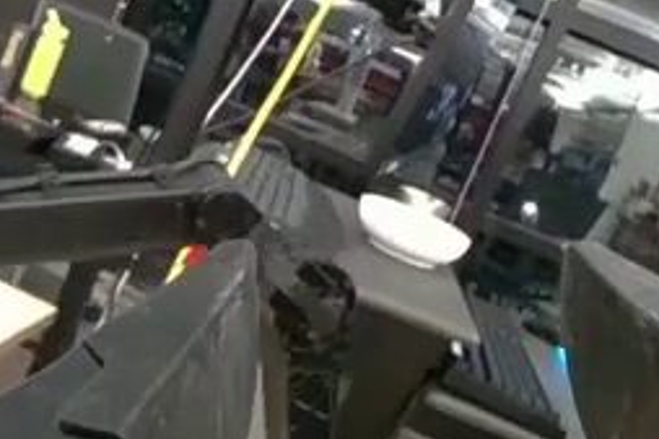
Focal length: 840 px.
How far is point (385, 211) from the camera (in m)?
1.190
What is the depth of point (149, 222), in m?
0.468
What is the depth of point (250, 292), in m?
0.099
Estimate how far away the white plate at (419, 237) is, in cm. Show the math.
Real span ≈ 15.1 cm
Edge pixels: (359, 209), (457, 258)
Span in the image = √((457 − 359)² + (258 − 209)²) = 110 px
Distance = focal length × real span ÷ span in the image = 840 × 15.1 ÷ 110 = 115.3 cm
